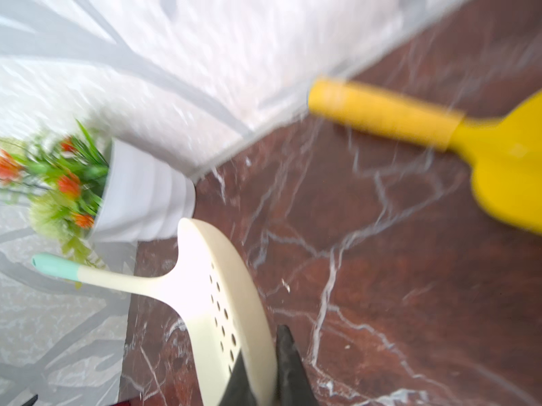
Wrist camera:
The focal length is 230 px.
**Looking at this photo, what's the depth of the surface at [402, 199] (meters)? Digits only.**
0.154

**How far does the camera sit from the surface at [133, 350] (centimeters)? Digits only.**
38.5

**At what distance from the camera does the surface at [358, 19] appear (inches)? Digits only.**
7.7

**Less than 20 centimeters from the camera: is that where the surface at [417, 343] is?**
Yes

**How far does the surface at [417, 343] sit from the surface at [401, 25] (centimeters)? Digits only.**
21.9

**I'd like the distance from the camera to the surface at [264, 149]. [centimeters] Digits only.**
26.0

